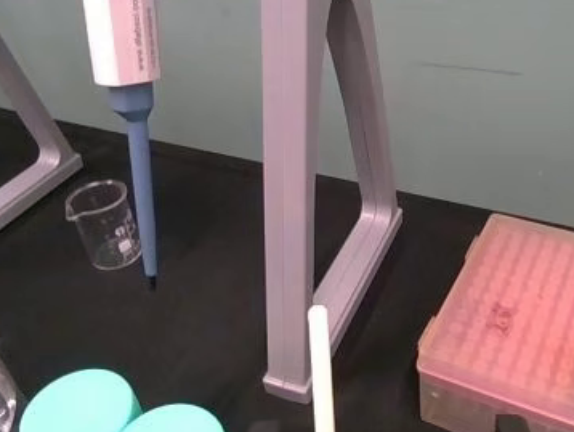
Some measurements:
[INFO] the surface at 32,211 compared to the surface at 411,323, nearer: The surface at 411,323
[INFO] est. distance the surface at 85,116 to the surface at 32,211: 56.3 centimetres
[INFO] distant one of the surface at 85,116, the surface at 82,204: The surface at 85,116
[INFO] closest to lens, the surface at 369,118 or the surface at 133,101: The surface at 133,101
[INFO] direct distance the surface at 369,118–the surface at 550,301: 14.4 centimetres
